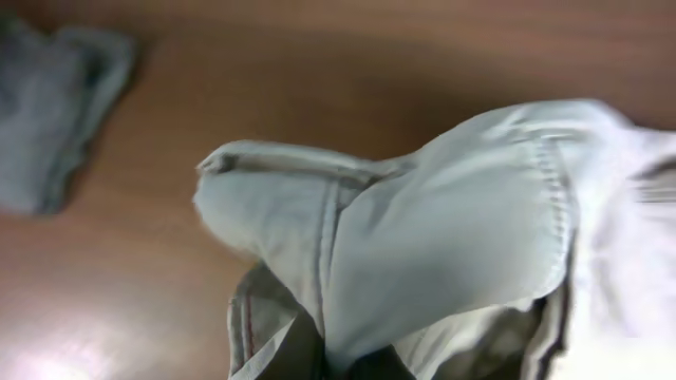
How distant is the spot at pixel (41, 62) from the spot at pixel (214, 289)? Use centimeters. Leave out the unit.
38.1
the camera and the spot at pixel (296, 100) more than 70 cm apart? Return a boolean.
false
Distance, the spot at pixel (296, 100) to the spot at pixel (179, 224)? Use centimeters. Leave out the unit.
21.3
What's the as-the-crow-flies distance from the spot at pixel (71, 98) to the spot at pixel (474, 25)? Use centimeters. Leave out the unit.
53.7
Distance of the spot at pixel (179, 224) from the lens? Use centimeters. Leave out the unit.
42.2
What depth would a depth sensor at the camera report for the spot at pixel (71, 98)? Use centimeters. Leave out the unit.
45.4
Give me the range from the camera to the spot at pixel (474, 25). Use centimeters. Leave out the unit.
42.9
